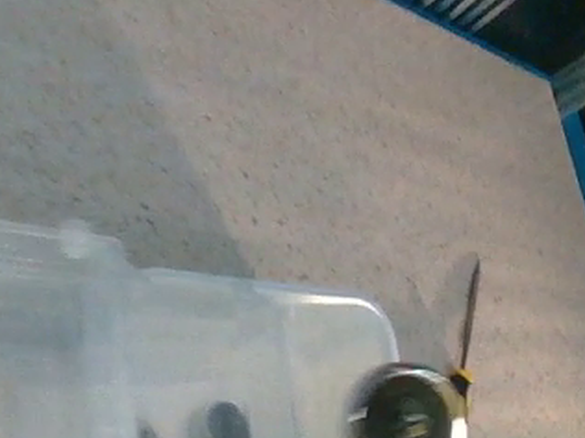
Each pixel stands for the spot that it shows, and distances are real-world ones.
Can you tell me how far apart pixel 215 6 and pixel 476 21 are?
0.329 m

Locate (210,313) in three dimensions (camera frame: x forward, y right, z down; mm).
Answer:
(401, -44, 52)

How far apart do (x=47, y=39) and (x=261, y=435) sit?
0.804 ft

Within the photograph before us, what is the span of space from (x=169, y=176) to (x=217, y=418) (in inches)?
5.56

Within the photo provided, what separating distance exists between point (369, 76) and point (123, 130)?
239mm

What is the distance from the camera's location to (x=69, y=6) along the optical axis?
439 millimetres

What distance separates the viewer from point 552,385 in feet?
1.874

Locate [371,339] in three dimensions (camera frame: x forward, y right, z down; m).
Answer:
(0.456, 0.051, 0.077)

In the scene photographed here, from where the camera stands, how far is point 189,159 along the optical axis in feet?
1.454

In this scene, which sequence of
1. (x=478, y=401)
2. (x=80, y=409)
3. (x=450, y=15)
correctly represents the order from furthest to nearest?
(x=450, y=15) > (x=478, y=401) > (x=80, y=409)

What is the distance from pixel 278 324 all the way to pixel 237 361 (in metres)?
0.037

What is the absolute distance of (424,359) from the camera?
491mm

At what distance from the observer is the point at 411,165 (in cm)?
57.7

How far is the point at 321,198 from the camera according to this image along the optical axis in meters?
0.498

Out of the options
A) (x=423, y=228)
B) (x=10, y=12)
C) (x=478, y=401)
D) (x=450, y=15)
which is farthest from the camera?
(x=450, y=15)

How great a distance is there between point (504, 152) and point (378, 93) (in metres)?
0.163

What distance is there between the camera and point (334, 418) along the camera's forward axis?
423mm

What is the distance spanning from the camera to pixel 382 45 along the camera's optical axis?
622 mm

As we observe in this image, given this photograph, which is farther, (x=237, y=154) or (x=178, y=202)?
(x=237, y=154)

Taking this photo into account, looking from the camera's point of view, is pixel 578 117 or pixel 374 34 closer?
pixel 374 34

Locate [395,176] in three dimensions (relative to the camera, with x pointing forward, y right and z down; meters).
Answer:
(0.557, 0.080, -0.032)

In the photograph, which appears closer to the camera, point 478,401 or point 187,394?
point 187,394

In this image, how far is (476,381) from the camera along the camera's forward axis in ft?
1.685
